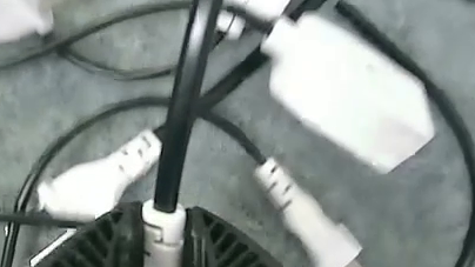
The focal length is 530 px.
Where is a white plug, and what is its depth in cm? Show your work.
Position in the image: (349, 94)
Endpoints: (268, 37), (422, 145)
Size in pixels = sqrt((422 - 268)^2 + (145 - 37)^2) = 188 px
Real size: about 5.7 cm
Depth = focal length * real size / size in pixels = 530 * 5.7 / 188 = 16.1 cm
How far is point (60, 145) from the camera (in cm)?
16.6
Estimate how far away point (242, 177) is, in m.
0.180
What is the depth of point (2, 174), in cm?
16.4
